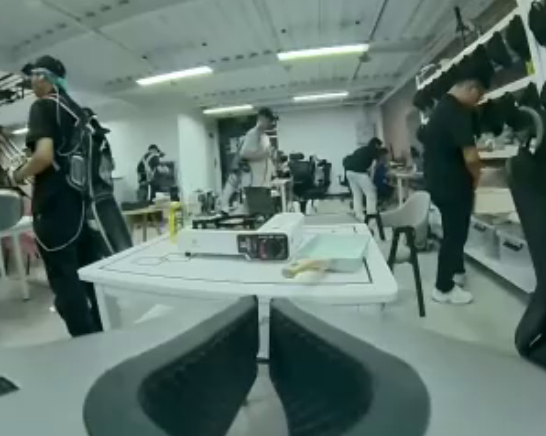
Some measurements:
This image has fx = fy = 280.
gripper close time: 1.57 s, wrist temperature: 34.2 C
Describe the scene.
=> This is a bright indoor workspace with a white table in front of the gripper's dark fingers. Several people in mostly dark clothing stand around the room, one of them wearing a backpack with cables. Shelves hung with dark items line the right side, and long lights run along the ceiling.
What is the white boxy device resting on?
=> The white boxy device is resting on a white table.
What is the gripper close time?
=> The gripper close time is 1.57 s.
For this photo, is the spot at pixel (x=116, y=30) or the spot at pixel (x=323, y=262) closer to the camera?
=> the spot at pixel (x=323, y=262)
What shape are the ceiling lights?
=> Long, thin strips
